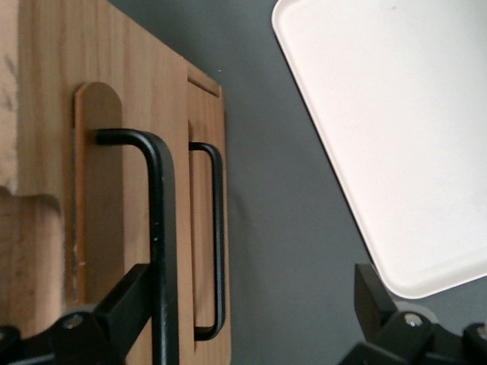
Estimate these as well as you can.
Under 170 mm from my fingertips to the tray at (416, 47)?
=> no
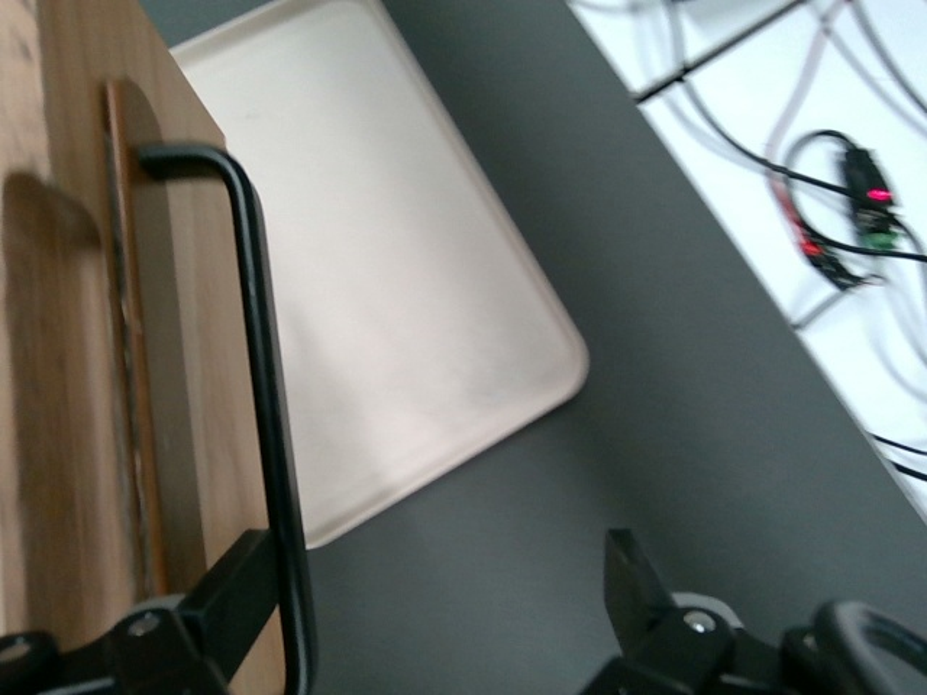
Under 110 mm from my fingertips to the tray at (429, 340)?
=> no
